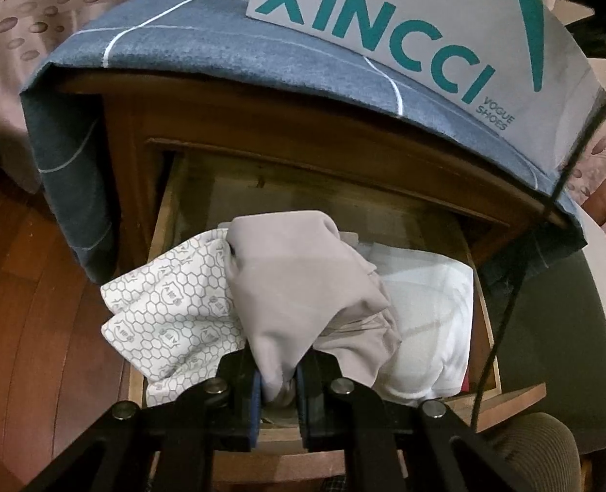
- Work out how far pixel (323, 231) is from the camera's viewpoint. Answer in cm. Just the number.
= 11.1
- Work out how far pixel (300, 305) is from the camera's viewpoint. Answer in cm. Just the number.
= 9.6
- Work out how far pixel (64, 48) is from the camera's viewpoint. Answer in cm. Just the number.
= 7.6
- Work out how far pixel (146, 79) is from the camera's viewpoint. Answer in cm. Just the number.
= 11.0
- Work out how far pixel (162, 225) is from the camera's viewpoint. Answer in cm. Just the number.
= 22.3
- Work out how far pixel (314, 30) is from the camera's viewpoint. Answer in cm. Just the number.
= 14.1
